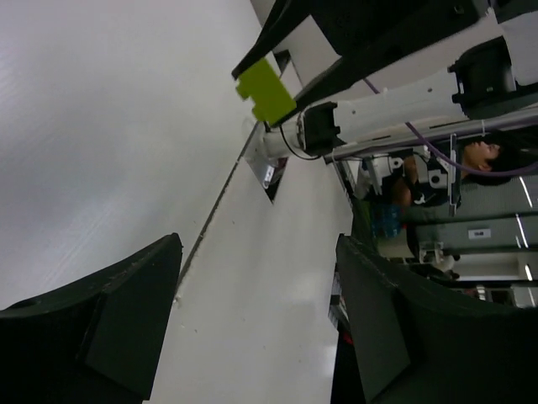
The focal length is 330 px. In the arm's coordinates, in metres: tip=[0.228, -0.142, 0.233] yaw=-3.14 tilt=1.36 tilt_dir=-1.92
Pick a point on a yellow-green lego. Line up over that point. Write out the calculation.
Yellow-green lego: at (261, 84)
Where the gripper would land: (18, 271)
Gap right in the image ≈ 0.006 m
Gap up in the image ≈ 0.089 m
Image right, in the arm's axes = (cos(yaw), sin(yaw)) = (cos(-3.14), sin(-3.14)) = (-1.000, -0.002)
Image up, in the arm's axes = (-sin(yaw), cos(yaw)) = (0.002, -1.000)
Move = gap right × image right + gap up × image up = 0.006 × (-1.000, -0.002) + 0.089 × (0.002, -1.000) = (-0.006, -0.089) m
Goal = tip + move = (0.228, -0.142) + (-0.006, -0.089) = (0.222, -0.231) m
Length of the move = √((-0.006)² + (-0.089)²) = 0.089 m
Lined up already (within 0.02 m)? 0.089 ≥ 0.02, so no
